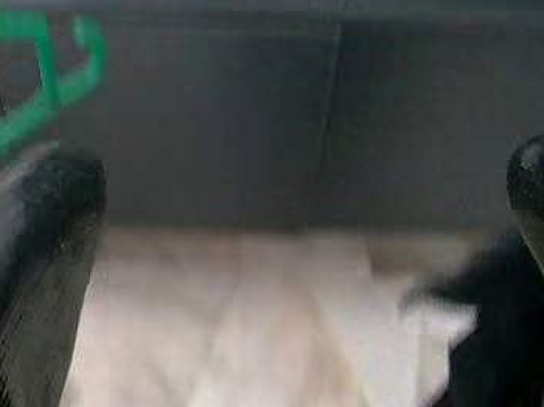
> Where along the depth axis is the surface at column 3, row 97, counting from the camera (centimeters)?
approximately 64.4 cm
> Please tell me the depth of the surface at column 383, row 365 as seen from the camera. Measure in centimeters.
approximately 99.0 cm
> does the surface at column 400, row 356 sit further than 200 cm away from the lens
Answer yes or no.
no
